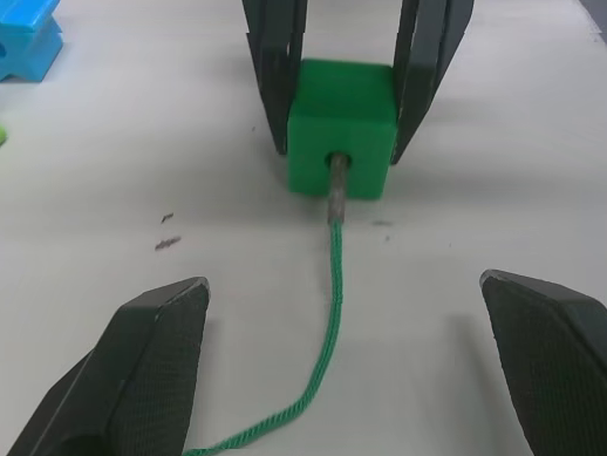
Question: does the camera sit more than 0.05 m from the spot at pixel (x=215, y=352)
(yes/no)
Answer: Yes.

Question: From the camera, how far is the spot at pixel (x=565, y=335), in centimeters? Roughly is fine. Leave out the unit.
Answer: 7

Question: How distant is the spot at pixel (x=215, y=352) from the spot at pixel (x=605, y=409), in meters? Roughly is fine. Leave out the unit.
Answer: 0.08

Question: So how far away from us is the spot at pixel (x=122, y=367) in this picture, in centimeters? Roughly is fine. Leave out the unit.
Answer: 6

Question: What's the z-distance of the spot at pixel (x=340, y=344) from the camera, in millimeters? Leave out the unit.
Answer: 110

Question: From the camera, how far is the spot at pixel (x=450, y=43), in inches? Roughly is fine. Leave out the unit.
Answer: 5

